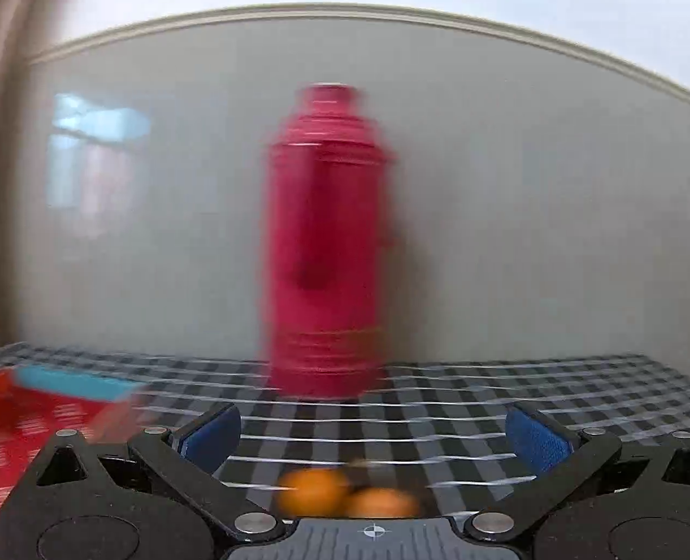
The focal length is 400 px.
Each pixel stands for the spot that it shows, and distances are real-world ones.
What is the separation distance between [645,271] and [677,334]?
16.7cm

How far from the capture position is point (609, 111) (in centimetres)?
54.4

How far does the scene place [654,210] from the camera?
0.563m

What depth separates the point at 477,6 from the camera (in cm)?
53.9

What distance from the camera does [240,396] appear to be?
41.4 cm

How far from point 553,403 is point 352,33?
0.571 metres

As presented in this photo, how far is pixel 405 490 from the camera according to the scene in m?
0.257

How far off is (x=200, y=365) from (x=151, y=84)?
0.431 m

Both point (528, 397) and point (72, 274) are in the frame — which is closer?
point (528, 397)

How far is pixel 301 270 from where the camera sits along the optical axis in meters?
0.395

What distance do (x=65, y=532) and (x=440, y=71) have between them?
63.2 cm

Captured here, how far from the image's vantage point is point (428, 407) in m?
0.400

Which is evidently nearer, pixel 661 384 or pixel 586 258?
pixel 661 384

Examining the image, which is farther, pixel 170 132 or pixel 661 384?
pixel 170 132

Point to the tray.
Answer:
(1, 427)

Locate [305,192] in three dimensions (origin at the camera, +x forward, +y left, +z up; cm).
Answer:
(37.5, 3.7, 8.2)

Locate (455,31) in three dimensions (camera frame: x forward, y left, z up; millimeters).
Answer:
(529, -164, 391)

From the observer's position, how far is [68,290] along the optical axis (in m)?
0.549
